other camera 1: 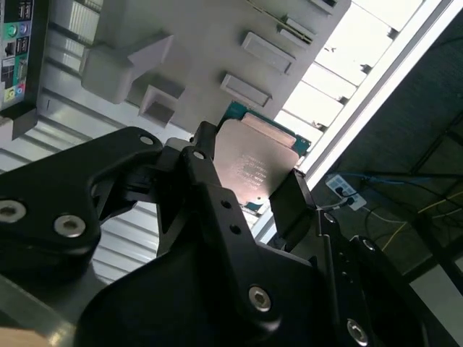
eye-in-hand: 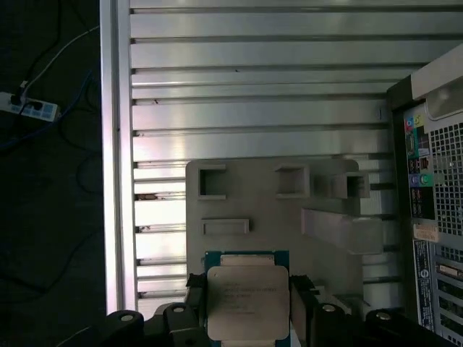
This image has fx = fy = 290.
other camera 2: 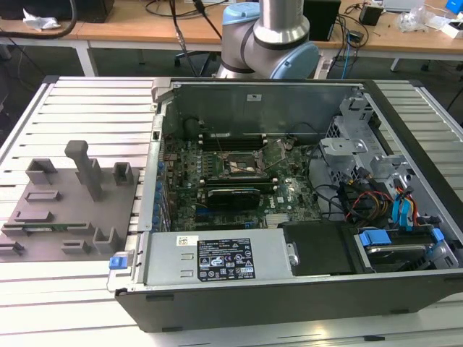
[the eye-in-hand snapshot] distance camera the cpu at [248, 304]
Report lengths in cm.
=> 14.3
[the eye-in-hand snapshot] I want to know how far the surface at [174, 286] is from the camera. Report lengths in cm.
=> 34.8
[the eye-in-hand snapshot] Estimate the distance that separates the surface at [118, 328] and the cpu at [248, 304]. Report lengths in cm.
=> 6.8
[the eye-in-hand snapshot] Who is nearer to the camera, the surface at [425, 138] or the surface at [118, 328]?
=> surface at [118, 328]
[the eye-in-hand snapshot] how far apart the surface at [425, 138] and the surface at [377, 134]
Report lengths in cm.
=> 6.0
